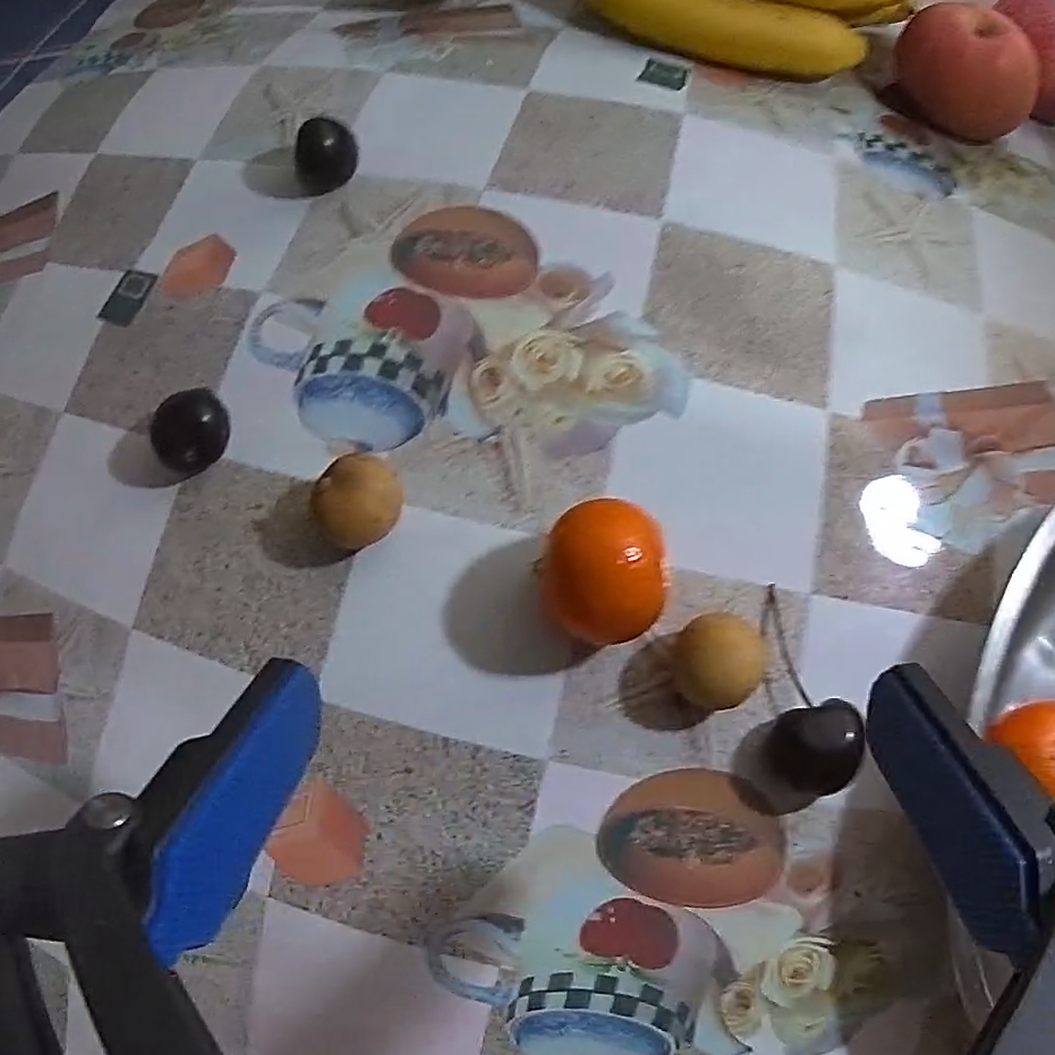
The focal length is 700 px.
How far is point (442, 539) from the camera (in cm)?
19.7
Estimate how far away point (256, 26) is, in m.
0.286
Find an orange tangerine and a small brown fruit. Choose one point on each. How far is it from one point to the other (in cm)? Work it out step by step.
Orange tangerine: pixel (604, 575), depth ≈ 16.4 cm
Small brown fruit: pixel (358, 498), depth ≈ 17.8 cm
Difference across the image ≈ 6.7 cm
Depth difference = 17.8 − 16.4 = 1.4 cm
Distance = √(difference across the image² + depth difference²) = √(6.7² + 1.4²) = 6.8 cm
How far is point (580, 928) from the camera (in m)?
0.157
